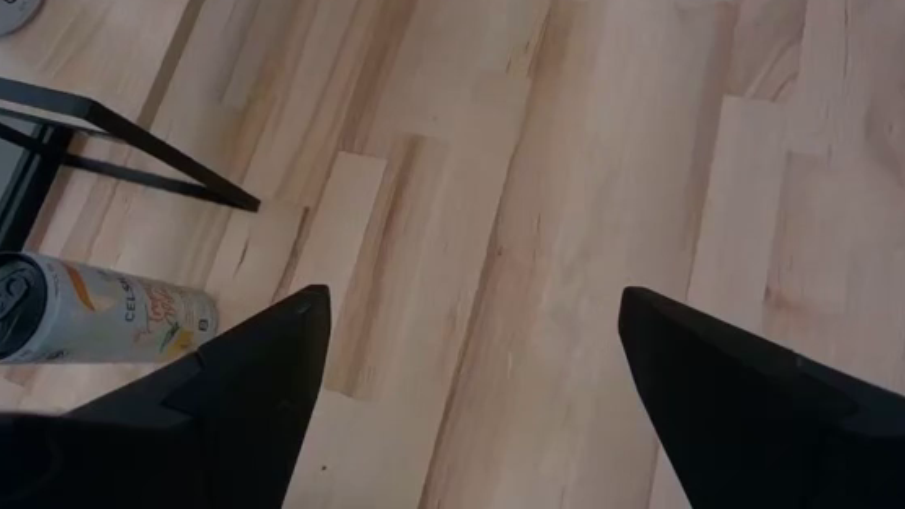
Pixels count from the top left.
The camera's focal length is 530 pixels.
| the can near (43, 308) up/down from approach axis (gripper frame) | Down: 2.9 in. |
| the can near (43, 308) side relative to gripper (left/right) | Left. |
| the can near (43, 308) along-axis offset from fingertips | 5.1 in. |
